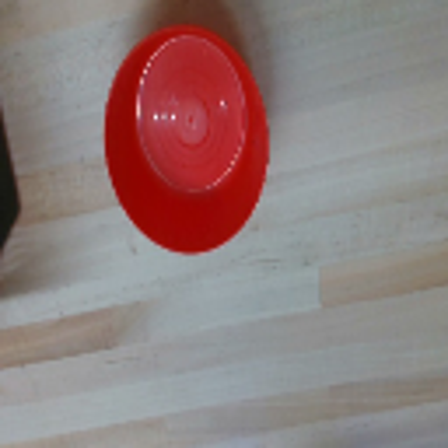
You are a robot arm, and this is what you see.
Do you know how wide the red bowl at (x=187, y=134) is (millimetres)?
119mm, roughly.
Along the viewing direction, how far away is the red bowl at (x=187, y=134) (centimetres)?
About 34.3cm.
